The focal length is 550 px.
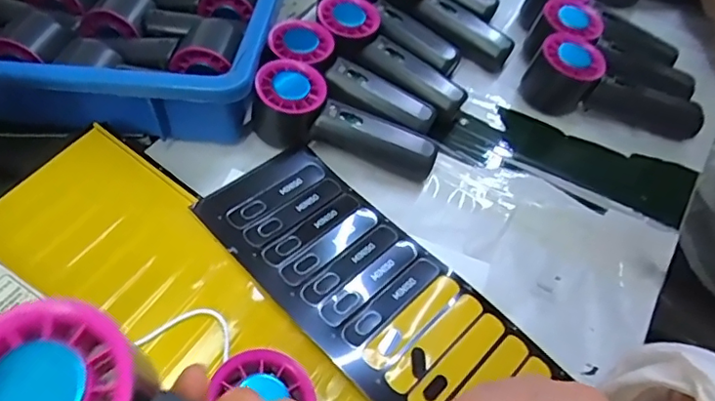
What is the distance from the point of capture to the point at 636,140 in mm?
526

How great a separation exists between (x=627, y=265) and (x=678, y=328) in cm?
43.6

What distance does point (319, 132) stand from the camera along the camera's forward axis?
0.447 meters

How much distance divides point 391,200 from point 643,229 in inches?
8.10

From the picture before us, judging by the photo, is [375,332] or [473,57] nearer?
[375,332]

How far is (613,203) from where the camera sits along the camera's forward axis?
47.7 centimetres

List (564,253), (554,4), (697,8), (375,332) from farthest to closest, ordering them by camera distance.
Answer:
1. (697,8)
2. (554,4)
3. (564,253)
4. (375,332)

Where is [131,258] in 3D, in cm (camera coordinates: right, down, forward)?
(-14.3, 3.7, 34.2)

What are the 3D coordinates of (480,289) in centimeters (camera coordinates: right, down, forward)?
(8.6, 6.3, 40.3)

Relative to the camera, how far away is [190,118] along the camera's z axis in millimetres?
436

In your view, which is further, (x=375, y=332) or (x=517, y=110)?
(x=517, y=110)

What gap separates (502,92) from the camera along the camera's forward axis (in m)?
0.537

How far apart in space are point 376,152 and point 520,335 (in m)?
0.172

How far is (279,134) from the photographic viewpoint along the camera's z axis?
1.463 feet

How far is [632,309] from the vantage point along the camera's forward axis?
422 millimetres

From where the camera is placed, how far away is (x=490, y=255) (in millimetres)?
425

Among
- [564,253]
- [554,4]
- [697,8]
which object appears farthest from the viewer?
[697,8]

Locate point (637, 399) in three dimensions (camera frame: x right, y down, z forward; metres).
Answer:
(0.149, 0.107, 0.314)

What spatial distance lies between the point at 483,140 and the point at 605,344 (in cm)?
19.7

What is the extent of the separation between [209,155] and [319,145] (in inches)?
3.62

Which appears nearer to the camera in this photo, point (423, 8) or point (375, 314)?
point (375, 314)

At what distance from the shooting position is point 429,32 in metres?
0.524

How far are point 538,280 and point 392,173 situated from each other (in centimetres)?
13.8
